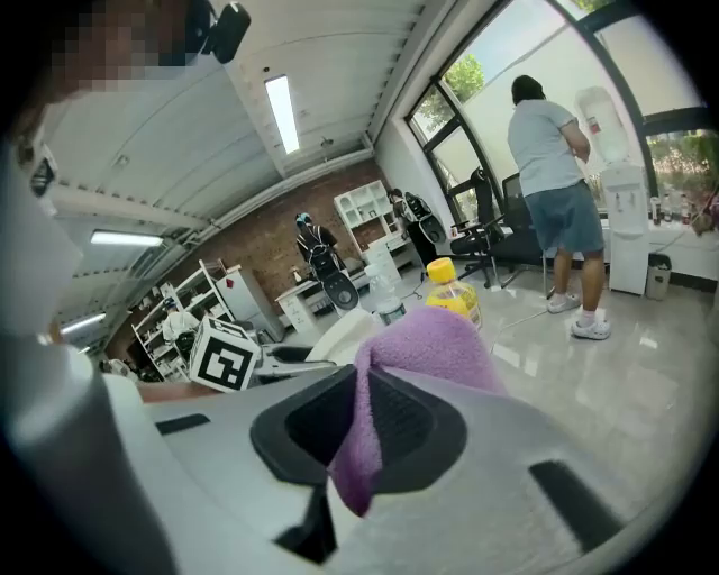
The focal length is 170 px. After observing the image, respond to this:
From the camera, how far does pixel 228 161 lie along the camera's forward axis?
5.844 feet

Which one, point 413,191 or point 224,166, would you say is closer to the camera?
point 224,166

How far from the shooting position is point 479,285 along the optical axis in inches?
66.31

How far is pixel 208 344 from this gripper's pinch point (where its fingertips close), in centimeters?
16.7

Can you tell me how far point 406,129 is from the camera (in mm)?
2241

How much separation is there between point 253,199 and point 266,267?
1389 millimetres

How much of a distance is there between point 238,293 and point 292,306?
39.90 inches

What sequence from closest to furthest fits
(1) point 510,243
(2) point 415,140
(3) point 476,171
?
(1) point 510,243
(3) point 476,171
(2) point 415,140

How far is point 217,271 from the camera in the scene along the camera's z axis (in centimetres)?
303.7

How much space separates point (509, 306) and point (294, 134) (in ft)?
9.78

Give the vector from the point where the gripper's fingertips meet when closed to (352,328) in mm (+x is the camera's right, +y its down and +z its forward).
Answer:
(-8, 24, 182)

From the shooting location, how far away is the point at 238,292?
2650 millimetres

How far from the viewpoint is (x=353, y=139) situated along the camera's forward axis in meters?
2.87

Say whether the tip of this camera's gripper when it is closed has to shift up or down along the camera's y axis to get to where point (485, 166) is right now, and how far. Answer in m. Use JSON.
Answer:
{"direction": "up", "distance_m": 1.535}

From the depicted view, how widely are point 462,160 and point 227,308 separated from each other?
455.8 centimetres

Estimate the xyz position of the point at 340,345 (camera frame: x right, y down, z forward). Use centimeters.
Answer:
(-3.4, 10.4, 27.8)

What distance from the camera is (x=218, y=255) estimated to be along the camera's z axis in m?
3.02

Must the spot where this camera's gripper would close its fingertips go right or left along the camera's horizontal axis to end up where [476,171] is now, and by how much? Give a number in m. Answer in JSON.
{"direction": "right", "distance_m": 1.252}

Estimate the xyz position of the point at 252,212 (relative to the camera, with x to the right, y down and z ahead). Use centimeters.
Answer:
(-226.4, -149.1, 303.6)

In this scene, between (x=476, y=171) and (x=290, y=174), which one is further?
(x=290, y=174)

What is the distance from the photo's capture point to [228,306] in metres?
2.63

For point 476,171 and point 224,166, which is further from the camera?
point 224,166

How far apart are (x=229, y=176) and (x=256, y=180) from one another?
24.24 inches

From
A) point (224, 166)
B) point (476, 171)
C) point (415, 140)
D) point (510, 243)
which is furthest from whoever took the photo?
point (415, 140)

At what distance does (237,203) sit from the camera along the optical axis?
3.02m

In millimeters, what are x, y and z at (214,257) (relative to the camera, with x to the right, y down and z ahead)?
(-3200, -577, 3001)

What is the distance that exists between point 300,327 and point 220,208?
2.99m
